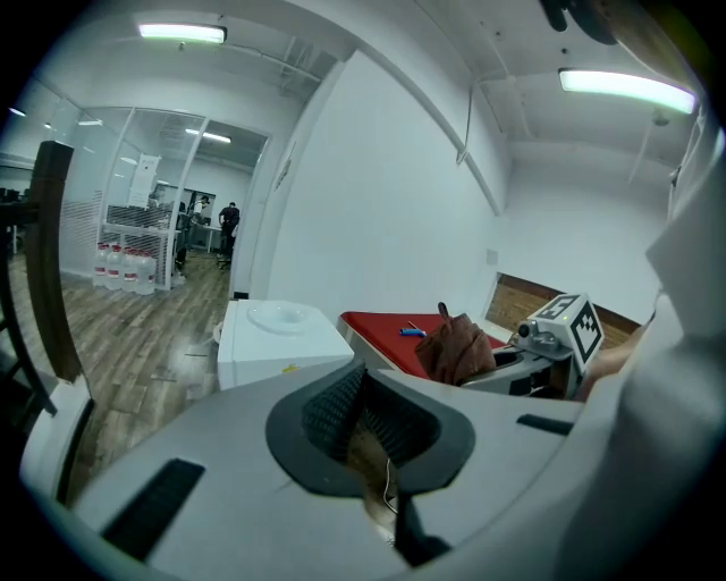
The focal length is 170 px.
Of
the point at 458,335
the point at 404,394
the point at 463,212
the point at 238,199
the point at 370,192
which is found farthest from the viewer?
the point at 238,199

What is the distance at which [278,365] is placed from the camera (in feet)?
0.964

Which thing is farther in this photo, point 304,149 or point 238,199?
point 238,199

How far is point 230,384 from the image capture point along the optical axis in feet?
0.812

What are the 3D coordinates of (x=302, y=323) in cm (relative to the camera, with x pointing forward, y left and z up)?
(40.9, 15.1, -9.6)

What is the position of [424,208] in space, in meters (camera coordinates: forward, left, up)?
(1.024, -0.404, 0.505)

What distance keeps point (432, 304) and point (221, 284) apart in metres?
3.235

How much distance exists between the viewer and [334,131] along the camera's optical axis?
57.7 cm

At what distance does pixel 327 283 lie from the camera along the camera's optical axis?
31.19 inches

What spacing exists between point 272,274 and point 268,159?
2275mm

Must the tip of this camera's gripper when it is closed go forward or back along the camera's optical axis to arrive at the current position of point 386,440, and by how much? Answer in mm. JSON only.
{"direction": "back", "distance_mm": 36}

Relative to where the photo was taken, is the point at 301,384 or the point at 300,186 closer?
the point at 301,384

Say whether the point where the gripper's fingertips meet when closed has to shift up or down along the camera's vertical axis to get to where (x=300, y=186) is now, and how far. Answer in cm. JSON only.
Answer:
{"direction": "up", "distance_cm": 43.9}

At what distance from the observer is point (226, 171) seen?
3.603 meters

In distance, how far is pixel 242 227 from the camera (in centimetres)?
200.8

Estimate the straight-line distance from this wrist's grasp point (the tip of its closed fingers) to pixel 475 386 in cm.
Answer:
12.2

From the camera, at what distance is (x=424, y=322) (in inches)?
43.91

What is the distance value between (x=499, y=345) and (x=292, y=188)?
1576 mm

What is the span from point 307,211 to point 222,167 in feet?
18.666

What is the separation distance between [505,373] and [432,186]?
120.5 centimetres

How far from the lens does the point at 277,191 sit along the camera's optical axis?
3.677 feet

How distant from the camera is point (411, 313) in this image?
4.163ft

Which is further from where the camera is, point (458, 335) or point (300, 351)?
point (300, 351)

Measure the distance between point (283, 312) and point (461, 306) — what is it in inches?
78.24

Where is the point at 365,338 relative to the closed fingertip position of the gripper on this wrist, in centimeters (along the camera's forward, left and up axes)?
(64.2, -0.6, -18.7)

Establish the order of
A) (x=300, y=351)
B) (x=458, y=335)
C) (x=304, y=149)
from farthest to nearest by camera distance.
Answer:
(x=304, y=149), (x=300, y=351), (x=458, y=335)

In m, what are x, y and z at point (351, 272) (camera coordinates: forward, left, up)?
(0.852, 0.058, 0.064)
